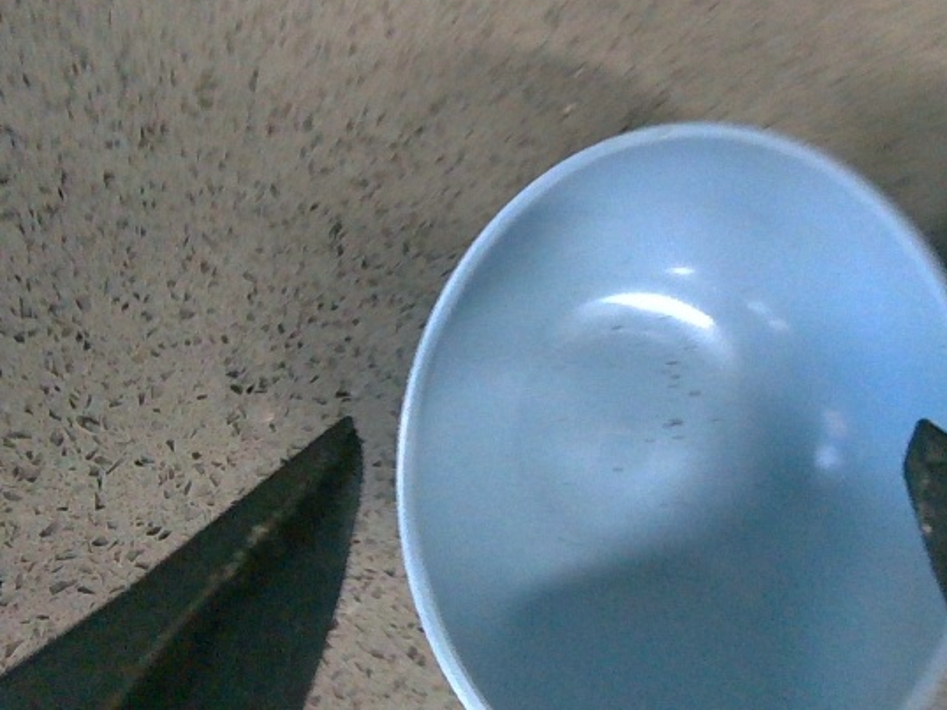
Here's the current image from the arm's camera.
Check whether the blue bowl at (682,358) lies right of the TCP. yes
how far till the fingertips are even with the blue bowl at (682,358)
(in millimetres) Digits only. 77
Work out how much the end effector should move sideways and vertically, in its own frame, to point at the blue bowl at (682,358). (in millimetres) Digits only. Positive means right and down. 23, 39
